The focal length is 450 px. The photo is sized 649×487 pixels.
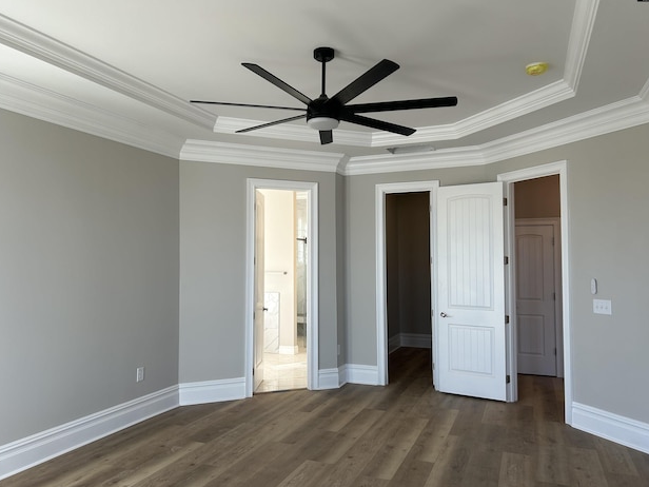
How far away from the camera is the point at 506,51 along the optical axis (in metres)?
2.99

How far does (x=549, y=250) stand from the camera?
18.6ft

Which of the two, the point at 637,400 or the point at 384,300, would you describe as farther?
the point at 384,300

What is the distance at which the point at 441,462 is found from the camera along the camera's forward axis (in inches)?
130

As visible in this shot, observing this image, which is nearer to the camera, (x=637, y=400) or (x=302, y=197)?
(x=637, y=400)

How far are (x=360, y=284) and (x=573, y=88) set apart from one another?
303 centimetres

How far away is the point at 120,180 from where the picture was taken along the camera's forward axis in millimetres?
3987

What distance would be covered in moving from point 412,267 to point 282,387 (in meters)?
3.36

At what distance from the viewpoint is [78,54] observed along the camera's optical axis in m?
2.98

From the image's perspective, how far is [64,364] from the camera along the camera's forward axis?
11.4ft

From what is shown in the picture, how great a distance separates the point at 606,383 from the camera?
378 cm

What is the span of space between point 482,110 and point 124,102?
10.0 ft

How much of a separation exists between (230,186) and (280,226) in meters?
2.51

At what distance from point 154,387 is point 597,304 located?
4066 mm

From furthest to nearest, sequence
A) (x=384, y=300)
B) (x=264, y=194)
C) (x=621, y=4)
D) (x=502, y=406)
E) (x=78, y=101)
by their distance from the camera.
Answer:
(x=264, y=194), (x=384, y=300), (x=502, y=406), (x=78, y=101), (x=621, y=4)

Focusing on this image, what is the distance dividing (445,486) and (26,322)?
3094mm

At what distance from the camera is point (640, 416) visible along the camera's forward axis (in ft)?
11.6

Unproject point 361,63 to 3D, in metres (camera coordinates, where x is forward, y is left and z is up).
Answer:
(3.15, -0.26, 1.25)

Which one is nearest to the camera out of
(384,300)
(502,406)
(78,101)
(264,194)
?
(78,101)

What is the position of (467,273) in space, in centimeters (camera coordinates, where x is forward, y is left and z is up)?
(489, -154, -32)

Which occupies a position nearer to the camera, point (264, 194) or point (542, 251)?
point (542, 251)

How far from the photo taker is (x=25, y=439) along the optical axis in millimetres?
3180

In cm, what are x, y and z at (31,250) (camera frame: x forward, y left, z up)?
(325, 212, -5)
